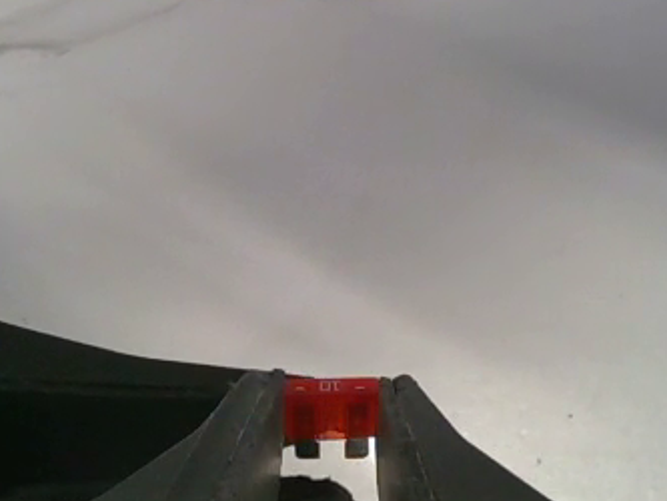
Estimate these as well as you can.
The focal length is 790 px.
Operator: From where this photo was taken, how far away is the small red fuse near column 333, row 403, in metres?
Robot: It's roughly 0.146 metres from the lens.
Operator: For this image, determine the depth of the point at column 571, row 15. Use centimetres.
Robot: 23.8 centimetres.
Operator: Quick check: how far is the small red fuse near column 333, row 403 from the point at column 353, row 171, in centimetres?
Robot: Estimated: 14.4 centimetres.
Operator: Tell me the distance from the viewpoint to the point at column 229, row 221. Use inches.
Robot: 12.1 inches or so.
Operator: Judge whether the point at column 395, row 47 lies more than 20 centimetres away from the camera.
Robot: yes
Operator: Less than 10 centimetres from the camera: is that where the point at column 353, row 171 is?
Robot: no
